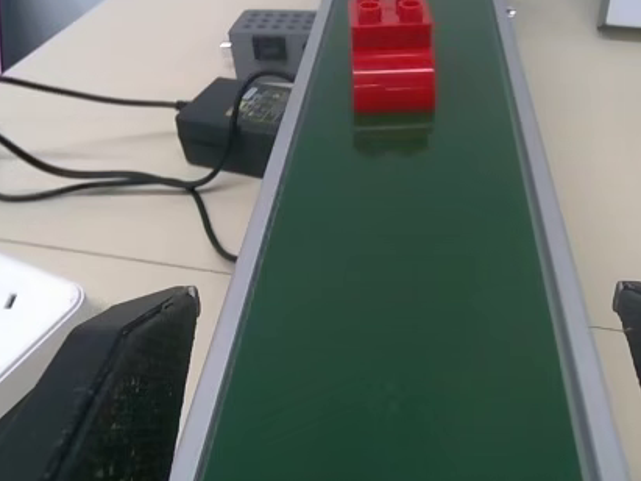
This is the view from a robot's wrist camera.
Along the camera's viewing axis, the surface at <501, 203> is 20 centimeters out.
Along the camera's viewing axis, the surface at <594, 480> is 12 centimeters out.
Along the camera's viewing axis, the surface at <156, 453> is 8 centimeters out.
